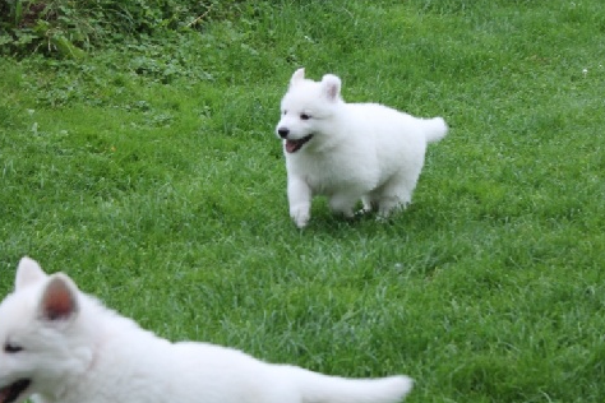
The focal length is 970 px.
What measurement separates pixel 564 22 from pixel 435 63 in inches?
110

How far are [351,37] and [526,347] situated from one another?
264 inches

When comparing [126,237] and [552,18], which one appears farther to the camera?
[552,18]

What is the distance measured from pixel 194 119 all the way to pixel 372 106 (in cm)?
210

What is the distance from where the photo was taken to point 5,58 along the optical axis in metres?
9.08

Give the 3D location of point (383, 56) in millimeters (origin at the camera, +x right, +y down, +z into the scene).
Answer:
(858, -1533, 10274)

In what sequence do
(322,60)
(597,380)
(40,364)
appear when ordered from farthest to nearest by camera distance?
(322,60) → (597,380) → (40,364)

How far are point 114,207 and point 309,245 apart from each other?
4.87 feet

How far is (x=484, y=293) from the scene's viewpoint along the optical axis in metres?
5.12

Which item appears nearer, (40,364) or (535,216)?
(40,364)

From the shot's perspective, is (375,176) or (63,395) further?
(375,176)

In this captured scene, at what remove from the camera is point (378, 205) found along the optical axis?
688cm

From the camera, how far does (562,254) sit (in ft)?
18.4

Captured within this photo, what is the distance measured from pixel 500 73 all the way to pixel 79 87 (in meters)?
4.42

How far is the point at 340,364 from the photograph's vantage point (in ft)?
14.3

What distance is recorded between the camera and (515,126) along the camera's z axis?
340 inches

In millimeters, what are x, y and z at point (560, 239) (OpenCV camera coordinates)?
(1559, 227, 5804)

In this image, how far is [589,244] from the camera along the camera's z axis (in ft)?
18.7

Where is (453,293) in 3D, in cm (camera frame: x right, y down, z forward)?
(81, 49, 516)

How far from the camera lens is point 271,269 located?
547 centimetres

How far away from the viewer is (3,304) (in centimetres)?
329

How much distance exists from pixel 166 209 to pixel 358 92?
11.4ft

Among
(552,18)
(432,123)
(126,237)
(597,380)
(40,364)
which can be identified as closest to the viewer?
(40,364)
